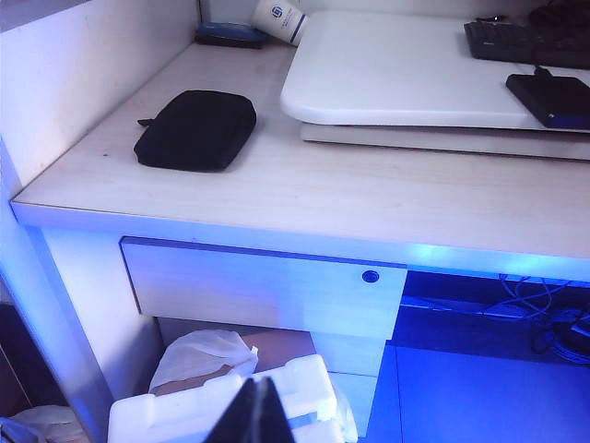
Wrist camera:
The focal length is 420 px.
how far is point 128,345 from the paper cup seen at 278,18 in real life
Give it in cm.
60.6 cm
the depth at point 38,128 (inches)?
16.1 in
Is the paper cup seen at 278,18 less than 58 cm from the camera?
nope
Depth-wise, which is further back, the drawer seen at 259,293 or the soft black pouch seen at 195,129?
the drawer
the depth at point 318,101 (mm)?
444 mm
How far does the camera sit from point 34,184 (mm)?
403 mm
